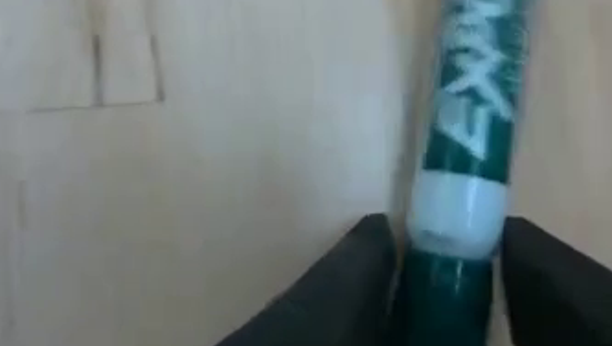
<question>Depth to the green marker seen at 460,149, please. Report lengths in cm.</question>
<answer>10 centimeters</answer>
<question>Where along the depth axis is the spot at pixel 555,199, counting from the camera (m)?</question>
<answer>0.12 meters</answer>
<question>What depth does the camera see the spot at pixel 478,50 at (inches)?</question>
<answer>4 inches</answer>
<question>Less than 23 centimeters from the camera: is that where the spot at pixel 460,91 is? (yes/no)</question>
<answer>Yes</answer>
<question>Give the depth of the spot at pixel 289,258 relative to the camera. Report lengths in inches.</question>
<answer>4 inches</answer>
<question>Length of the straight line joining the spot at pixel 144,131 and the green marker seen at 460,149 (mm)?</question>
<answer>55 millimeters</answer>
